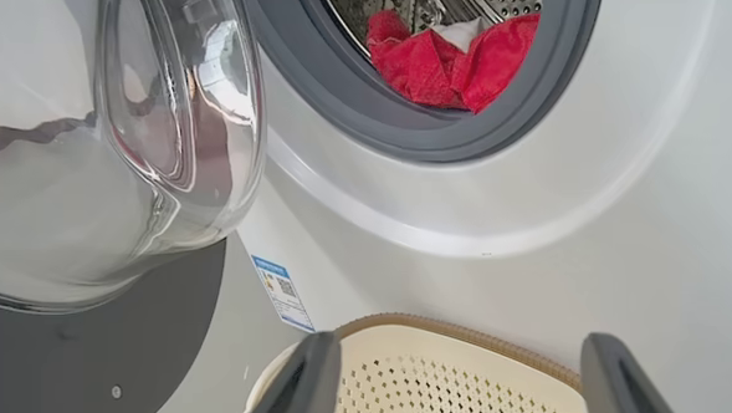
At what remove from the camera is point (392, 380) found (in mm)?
629

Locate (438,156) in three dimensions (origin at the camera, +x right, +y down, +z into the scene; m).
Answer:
(0.057, -0.039, 0.493)

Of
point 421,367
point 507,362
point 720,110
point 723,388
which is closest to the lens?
point 720,110

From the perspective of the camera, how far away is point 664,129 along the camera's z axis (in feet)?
1.112

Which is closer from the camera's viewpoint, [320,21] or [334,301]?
[320,21]

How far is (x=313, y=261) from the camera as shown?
682 mm

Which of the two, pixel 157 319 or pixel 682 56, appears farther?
pixel 157 319

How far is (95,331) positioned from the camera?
36.2cm

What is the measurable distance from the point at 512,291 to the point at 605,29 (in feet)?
0.717

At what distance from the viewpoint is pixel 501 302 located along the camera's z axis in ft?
1.662

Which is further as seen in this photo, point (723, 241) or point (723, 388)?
point (723, 388)

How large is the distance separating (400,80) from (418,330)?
9.17 inches

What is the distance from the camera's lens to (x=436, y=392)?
612 millimetres

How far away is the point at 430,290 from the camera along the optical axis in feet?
1.857

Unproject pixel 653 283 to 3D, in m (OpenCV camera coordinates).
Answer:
(0.194, 0.050, 0.392)

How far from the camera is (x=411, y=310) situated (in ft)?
1.980

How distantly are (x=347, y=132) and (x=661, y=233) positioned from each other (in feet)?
0.944

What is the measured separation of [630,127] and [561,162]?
6.0 cm

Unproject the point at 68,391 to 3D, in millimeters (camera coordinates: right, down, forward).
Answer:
(-162, 101, 341)

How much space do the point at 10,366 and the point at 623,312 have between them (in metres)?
0.377

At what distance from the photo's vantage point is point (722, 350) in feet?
1.247

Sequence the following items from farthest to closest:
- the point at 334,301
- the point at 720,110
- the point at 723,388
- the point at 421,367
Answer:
the point at 334,301, the point at 421,367, the point at 723,388, the point at 720,110

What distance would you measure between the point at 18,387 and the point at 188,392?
1.708 feet
